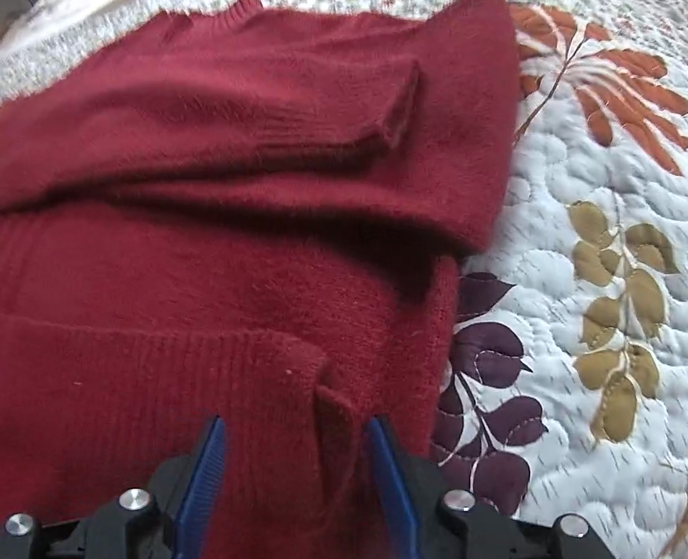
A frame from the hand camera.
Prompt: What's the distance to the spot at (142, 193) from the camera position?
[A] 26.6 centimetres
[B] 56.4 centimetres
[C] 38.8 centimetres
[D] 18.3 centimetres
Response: [D]

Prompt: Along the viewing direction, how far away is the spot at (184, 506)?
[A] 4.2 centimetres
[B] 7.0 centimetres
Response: [B]

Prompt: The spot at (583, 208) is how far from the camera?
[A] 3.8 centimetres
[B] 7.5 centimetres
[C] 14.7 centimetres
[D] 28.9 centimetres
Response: [C]

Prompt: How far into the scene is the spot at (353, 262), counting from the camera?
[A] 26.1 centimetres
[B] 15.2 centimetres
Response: [B]

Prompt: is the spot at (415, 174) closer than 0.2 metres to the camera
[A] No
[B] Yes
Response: [B]

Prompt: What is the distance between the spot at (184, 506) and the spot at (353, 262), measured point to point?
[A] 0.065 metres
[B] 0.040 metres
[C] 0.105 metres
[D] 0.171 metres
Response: [C]

